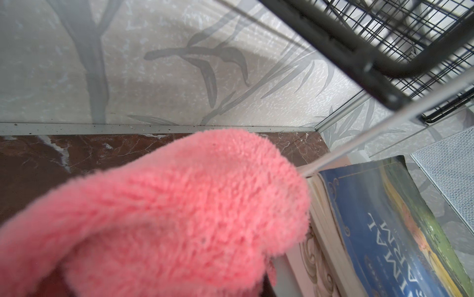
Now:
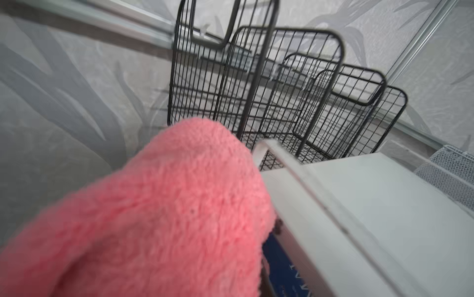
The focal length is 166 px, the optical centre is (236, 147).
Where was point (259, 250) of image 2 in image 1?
moved
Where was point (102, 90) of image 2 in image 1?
out of view
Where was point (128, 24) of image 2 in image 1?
out of view
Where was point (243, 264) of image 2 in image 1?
moved
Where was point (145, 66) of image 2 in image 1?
out of view
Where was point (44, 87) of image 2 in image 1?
out of view
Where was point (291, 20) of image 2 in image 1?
out of view
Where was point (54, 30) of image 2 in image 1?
out of view
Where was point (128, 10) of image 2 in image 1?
out of view
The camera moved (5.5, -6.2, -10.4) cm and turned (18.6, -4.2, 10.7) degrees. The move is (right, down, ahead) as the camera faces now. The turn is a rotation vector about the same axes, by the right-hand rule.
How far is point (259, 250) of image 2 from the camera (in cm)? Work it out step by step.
In image 1: it moved, so can't triangulate
Depth by eye ≈ 6.8 cm
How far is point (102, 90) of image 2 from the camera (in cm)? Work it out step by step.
In image 1: out of view, so can't triangulate
Depth by eye ≈ 24.4 cm
